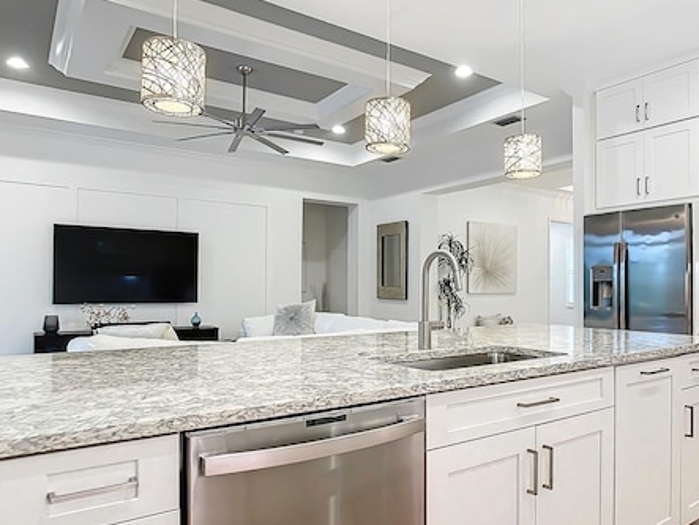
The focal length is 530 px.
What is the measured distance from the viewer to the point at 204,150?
23.5 ft

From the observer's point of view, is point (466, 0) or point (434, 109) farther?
point (434, 109)

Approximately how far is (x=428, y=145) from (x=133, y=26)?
373 cm

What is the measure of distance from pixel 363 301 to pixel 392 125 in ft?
20.3

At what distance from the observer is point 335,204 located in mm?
8650

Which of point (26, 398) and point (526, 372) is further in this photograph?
point (526, 372)

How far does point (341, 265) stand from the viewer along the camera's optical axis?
9135 millimetres

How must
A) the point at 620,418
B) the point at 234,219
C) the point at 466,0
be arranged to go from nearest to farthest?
the point at 620,418 → the point at 466,0 → the point at 234,219

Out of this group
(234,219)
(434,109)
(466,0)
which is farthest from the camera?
(234,219)

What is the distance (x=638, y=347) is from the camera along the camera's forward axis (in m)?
2.02

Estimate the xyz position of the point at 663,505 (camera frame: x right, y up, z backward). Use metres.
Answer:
(1.27, -0.98, -1.96)

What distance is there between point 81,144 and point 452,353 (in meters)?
5.96

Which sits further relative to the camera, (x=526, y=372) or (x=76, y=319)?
(x=76, y=319)

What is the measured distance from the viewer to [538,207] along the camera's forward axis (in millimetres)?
8722

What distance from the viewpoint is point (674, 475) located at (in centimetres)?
201

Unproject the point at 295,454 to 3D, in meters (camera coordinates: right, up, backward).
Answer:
(-0.11, -0.42, -1.14)

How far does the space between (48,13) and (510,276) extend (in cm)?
649

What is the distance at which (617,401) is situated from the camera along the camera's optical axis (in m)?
1.81

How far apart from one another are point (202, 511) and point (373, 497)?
410 millimetres

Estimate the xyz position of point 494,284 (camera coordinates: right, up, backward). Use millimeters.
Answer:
(2265, -345, -8046)

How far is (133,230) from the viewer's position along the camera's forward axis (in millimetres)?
6665

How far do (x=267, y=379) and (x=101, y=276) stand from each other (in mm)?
5662

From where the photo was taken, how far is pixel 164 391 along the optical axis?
4.25 ft
